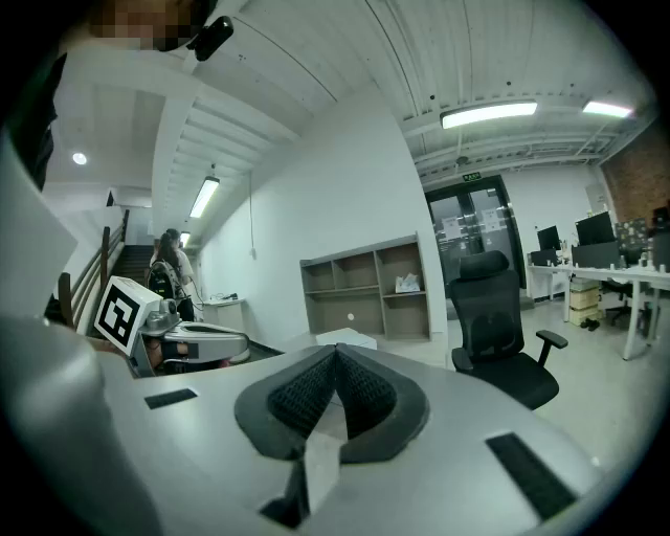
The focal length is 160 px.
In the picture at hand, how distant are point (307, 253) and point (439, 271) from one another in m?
1.043

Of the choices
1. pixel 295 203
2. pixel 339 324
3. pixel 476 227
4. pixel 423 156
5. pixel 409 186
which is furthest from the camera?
pixel 476 227

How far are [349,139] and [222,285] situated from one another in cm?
311.5

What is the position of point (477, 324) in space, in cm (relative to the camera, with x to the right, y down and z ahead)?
(92.3, 36.7, 79.9)

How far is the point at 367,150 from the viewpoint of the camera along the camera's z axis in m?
1.038

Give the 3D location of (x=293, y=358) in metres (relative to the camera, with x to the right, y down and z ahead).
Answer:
(-0.025, 0.052, 0.082)

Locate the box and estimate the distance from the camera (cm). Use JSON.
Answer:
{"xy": [345, 338], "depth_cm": 87.7}

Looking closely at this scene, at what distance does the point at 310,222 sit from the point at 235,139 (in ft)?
4.929

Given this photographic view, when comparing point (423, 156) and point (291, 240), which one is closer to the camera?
point (291, 240)

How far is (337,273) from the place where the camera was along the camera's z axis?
3.665 ft

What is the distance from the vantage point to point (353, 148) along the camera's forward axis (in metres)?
1.103

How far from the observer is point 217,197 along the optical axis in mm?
2401

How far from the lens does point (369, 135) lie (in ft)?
3.359

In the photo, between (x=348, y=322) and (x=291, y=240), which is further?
(x=291, y=240)

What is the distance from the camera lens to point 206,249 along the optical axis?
334.9cm

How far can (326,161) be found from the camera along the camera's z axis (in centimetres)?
126.2

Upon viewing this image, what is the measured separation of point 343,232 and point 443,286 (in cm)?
76.8

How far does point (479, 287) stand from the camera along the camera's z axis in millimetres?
845
